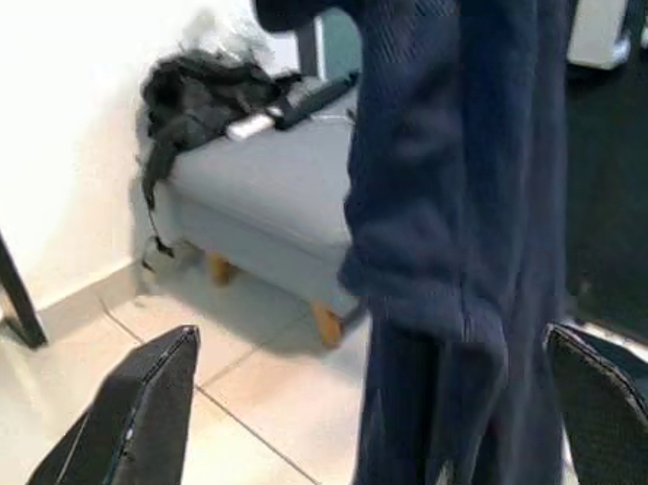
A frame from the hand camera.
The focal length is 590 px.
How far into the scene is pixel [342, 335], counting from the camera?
around 1.170 meters
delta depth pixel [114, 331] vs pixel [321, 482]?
around 0.316 meters
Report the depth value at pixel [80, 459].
around 0.075 meters
